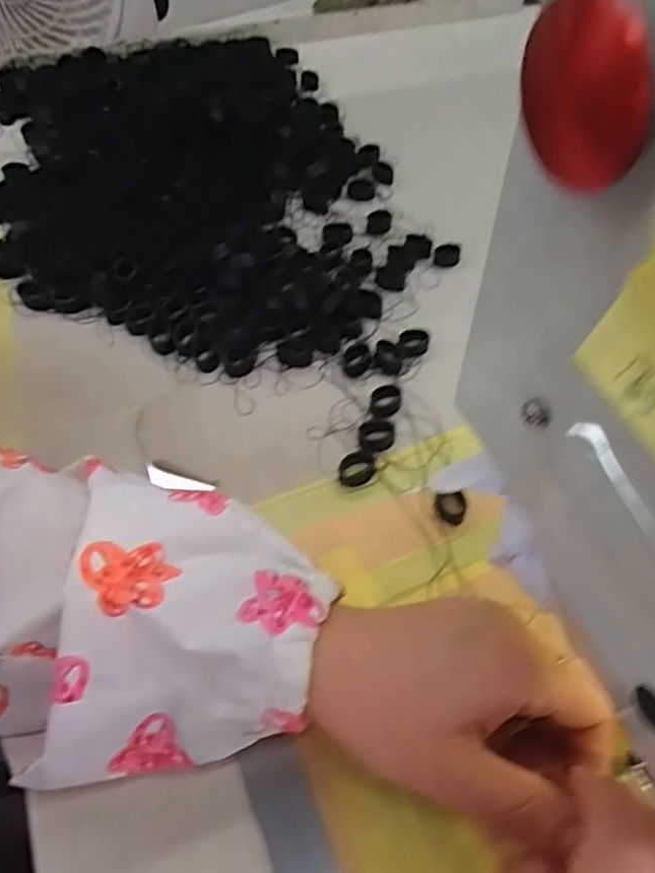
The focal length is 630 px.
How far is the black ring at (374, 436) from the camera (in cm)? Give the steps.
Endpoints: (357, 437), (395, 436)
Real span ≈ 2.0 cm
Apparent span = sqrt((395 - 357)^2 + (437 - 436)^2) = 38 px
Depth = focal length * real span / apparent span = 630 * 2.0 / 38 = 33.2 cm
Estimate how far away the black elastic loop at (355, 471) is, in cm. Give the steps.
Endpoints: (337, 469), (377, 469)
Real span ≈ 2.1 cm
Apparent span = 377 - 337 = 40 px
Depth = focal length * real span / apparent span = 630 * 2.1 / 40 = 33.1 cm
